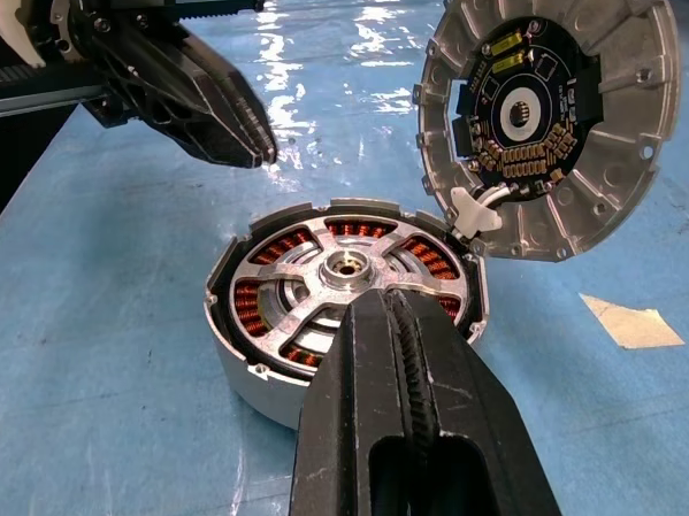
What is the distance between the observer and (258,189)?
26.4 centimetres

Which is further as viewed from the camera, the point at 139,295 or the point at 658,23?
the point at 139,295

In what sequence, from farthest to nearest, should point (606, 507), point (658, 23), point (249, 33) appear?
1. point (249, 33)
2. point (606, 507)
3. point (658, 23)

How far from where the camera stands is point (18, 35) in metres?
0.163

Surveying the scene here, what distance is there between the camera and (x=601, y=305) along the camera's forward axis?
0.619ft

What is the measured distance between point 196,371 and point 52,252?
0.119 meters

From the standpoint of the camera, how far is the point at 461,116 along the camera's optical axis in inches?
6.50

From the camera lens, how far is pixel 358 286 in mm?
148

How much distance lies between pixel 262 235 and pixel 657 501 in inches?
5.96

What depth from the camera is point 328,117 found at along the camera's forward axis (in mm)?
336

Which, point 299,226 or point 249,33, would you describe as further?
point 249,33

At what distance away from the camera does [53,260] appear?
222 millimetres

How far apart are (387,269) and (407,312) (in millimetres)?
73

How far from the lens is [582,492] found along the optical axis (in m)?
0.134

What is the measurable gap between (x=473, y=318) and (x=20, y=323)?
0.186 meters

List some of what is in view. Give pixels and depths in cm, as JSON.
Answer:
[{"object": "motor housing", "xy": [259, 380], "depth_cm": 12.6}, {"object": "lid", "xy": [548, 116], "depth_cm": 13.6}, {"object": "pale scrap", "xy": [628, 321], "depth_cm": 18.2}, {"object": "spoked rotor", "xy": [341, 285], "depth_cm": 14.9}]

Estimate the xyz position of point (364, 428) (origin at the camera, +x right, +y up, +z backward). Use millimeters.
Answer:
(3, -23, -60)

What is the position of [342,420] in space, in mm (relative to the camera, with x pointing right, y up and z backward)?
(0, -23, -63)
